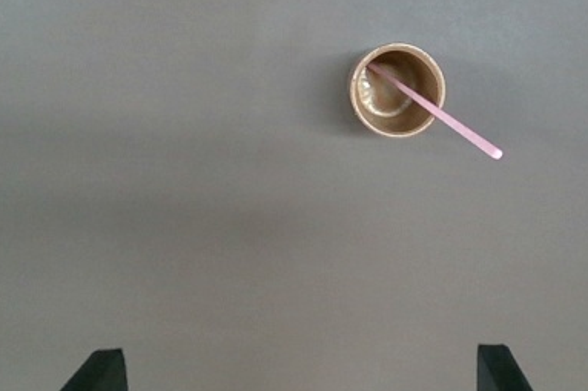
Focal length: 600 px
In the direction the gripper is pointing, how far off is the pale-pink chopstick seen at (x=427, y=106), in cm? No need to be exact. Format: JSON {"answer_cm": 36}
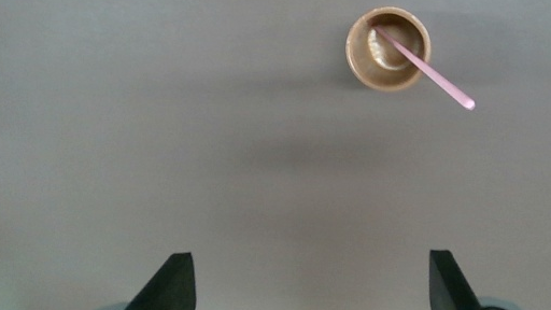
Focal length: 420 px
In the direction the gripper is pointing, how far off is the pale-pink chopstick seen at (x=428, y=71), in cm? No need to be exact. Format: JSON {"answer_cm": 22}
